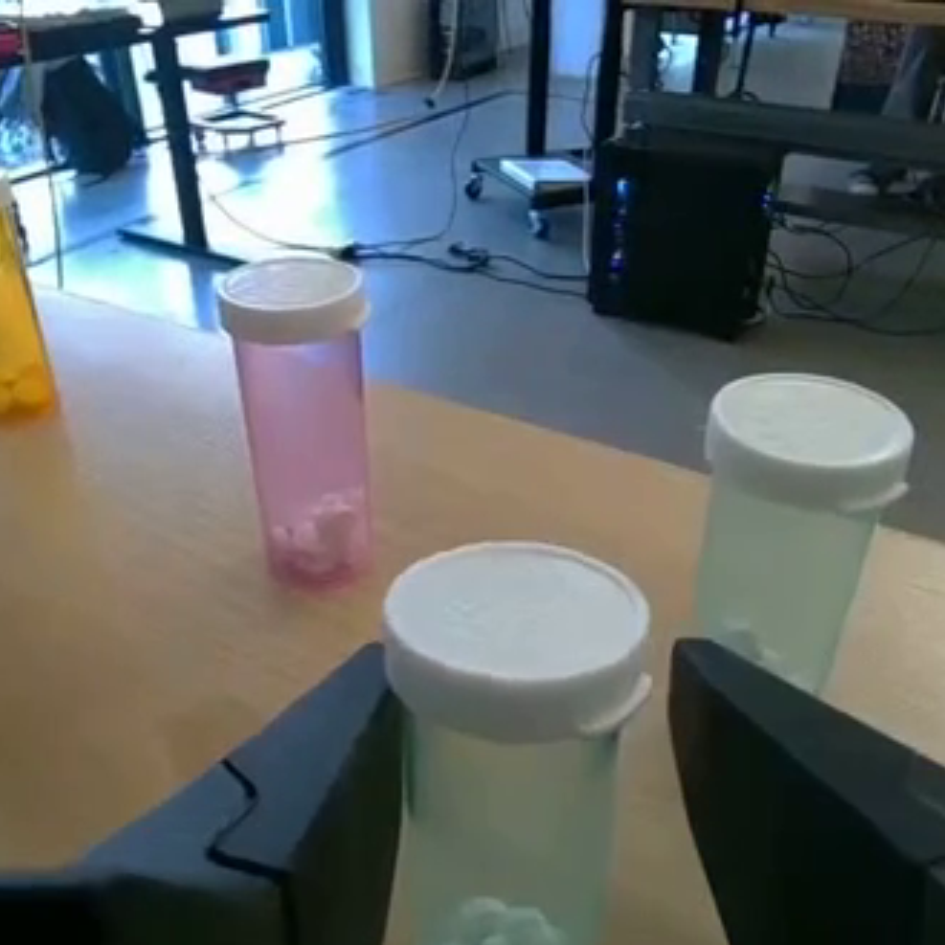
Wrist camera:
Q: To bring the camera into contact with one of the pink bottle located at x=294, y=303 or the white cap located at x=512, y=616, which needs less travel?
A: The white cap
Q: With x counting up from the image's left edge, would assigning the white cap located at x=512, y=616's x to the pink bottle located at x=294, y=303 by mistake give an x that is too large or too small?
A: Too large
Q: Passing an item from the spot of the pink bottle located at x=294, y=303 to the spot of the white cap located at x=512, y=616, which image direction does it move: right or left?
A: Right
